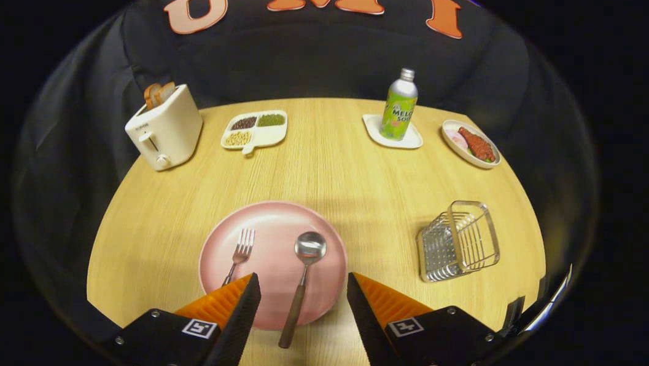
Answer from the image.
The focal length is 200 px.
> How far apart are the plate near (274, 225) and the surface at (160, 83) in real space, point to point?
I get 835 mm.
> Estimate how far from the lens the surface at (256, 87) is.
Roughly 617 mm.
> Camera-to-plate near (274, 225) range?
Depth: 291 mm.
> Give the depth of the spoon near (302, 280) relative to the camera.
It's 233 mm away.
> What distance is there between the surface at (228, 133) and the spoon near (302, 280)?
Best guess: 412 mm.
> i need the depth for the surface at (228, 133)
441 mm or so.
